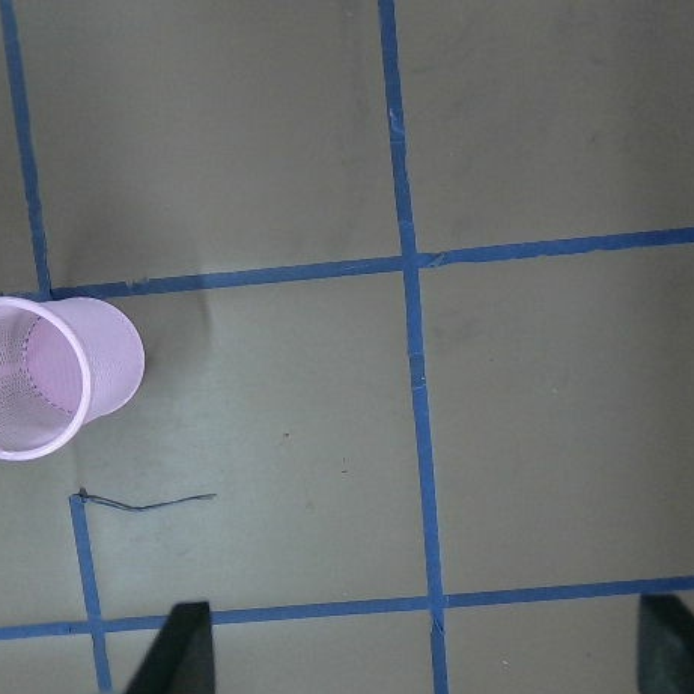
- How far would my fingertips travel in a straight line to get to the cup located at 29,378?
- 39.0 centimeters
